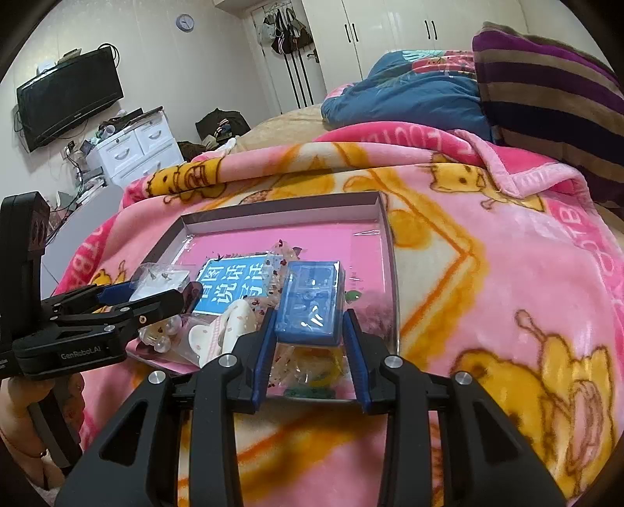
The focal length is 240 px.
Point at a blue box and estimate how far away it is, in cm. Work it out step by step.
Position in the image: (312, 295)
Endpoints: (281, 300), (342, 305)
Span in pixels = sqrt((342 - 281)^2 + (305 - 300)^2) = 61 px
Physical span ≈ 3.0 cm
Distance = focal length * physical span / span in pixels = 240 * 3.0 / 61 = 11.8 cm
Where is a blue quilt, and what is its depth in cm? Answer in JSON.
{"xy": [429, 88], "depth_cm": 35.2}
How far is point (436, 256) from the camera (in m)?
0.224
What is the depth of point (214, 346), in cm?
13.7
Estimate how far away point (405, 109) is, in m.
0.388
